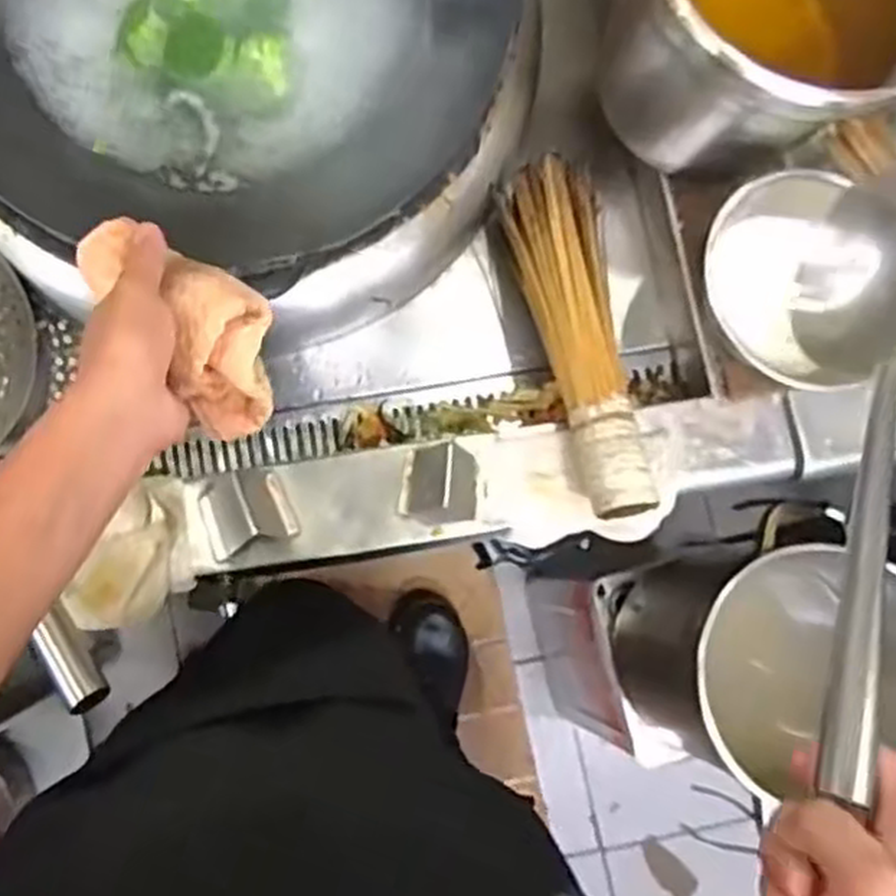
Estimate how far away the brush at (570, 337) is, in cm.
71.4
